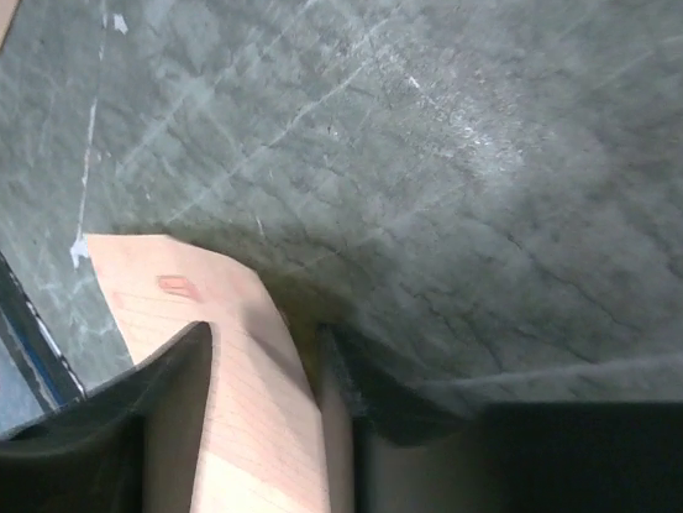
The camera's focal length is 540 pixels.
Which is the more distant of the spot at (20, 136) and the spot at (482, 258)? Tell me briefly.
The spot at (20, 136), I'd say.
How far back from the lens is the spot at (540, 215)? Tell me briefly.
10.5cm from the camera.
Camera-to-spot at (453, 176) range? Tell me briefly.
Approximately 11.4cm.
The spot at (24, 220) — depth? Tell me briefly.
Roughly 31.1cm from the viewpoint.
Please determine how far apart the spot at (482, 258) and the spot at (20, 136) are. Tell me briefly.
They're about 25.9cm apart.
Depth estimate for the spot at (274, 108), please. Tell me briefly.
Its depth is about 14.1cm.
